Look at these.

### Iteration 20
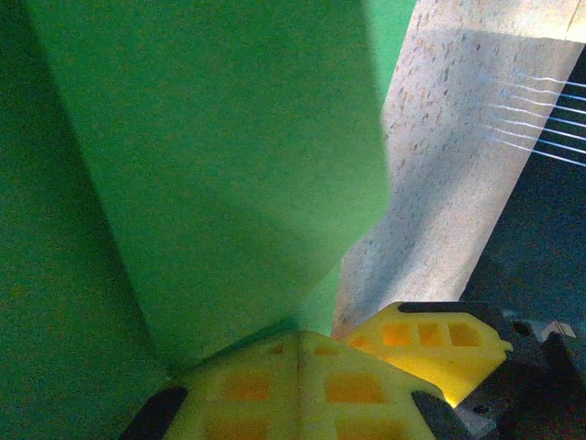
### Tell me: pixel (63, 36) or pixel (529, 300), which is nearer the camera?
pixel (63, 36)

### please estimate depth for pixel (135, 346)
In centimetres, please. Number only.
5.9

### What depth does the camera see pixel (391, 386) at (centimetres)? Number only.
6.4


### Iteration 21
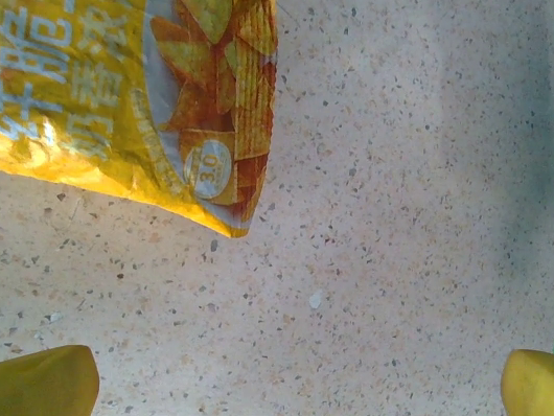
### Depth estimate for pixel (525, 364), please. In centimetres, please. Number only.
8.2

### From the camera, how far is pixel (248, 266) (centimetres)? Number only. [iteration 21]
19.4


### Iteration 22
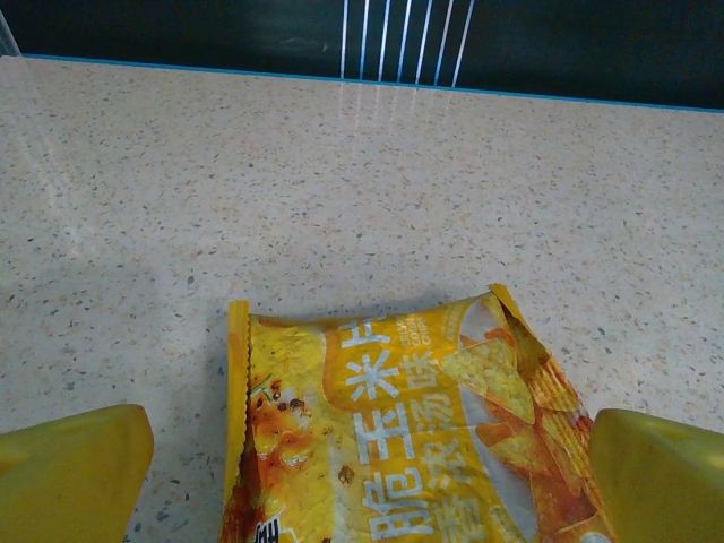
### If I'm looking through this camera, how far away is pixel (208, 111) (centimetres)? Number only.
34.2

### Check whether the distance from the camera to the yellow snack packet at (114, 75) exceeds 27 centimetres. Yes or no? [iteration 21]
no

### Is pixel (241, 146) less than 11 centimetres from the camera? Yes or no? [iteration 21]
no

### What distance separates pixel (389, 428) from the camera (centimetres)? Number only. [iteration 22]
12.8

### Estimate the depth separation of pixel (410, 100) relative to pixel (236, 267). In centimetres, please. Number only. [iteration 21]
4.5

